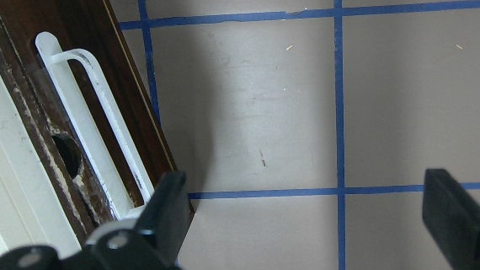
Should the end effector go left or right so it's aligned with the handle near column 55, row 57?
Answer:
Left
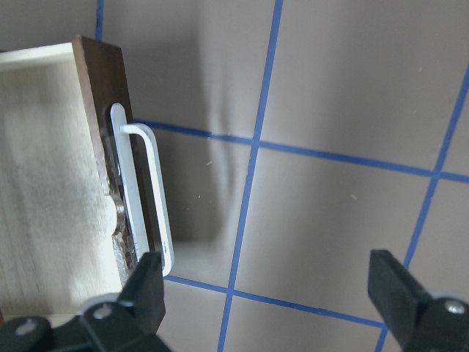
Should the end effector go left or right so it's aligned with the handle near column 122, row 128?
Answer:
Left
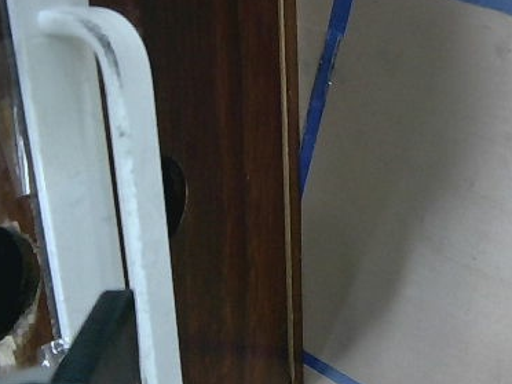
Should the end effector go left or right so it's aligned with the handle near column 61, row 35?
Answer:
Left
